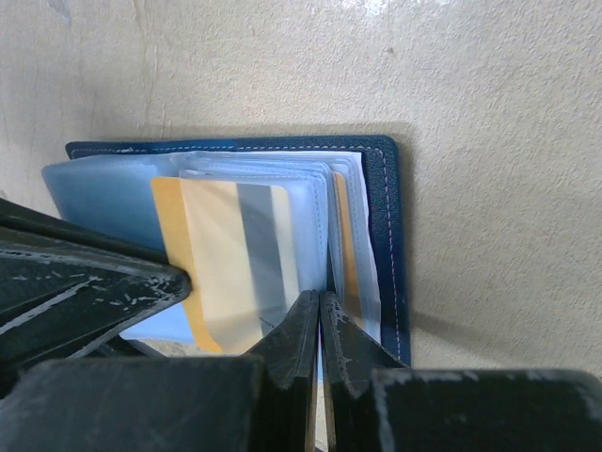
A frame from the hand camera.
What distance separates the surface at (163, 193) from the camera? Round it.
approximately 0.15 m
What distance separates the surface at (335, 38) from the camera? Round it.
approximately 0.12 m
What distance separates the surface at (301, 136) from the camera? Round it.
approximately 0.14 m
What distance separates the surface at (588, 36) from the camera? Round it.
approximately 0.09 m
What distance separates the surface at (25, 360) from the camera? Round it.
approximately 0.15 m
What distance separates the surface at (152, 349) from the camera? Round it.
approximately 0.25 m
